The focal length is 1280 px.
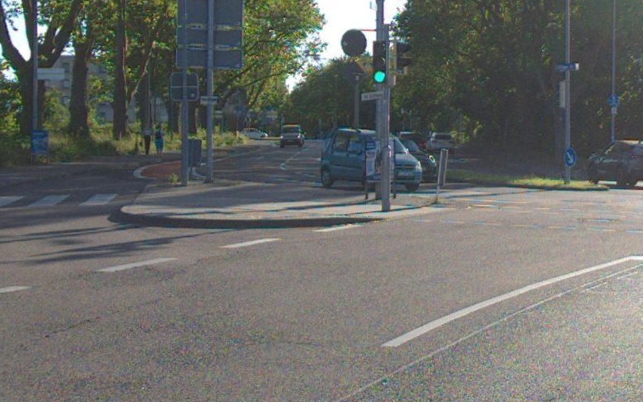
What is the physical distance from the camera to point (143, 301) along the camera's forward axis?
11.7 meters

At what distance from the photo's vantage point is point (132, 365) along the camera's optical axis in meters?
8.59

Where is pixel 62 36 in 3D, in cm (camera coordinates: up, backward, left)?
(682, -5734, 1116)

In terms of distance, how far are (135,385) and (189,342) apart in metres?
1.48

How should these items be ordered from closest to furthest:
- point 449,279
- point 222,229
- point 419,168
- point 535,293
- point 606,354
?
point 606,354 → point 535,293 → point 449,279 → point 222,229 → point 419,168

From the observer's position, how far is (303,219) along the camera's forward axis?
21.4 m

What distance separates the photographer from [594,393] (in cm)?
741

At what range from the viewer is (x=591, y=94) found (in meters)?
69.1

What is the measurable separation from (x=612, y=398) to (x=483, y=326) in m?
2.66

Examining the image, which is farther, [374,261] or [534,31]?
[534,31]

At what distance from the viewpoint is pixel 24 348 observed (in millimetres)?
9496

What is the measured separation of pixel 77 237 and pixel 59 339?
944cm

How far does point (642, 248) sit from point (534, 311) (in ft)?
20.5

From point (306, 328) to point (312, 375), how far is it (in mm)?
1930

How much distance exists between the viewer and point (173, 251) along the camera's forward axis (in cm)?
1658

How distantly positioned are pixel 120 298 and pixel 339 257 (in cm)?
418

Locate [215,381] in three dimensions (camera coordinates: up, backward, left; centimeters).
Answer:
(-102, -788, 62)

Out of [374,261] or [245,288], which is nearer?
[245,288]

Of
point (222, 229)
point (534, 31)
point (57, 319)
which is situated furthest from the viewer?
point (534, 31)

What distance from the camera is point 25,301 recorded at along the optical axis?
38.6ft

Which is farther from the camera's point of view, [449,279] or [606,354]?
[449,279]

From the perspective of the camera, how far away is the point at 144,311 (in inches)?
440

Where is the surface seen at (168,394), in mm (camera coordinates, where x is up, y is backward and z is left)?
(-1037, -7531, 851)
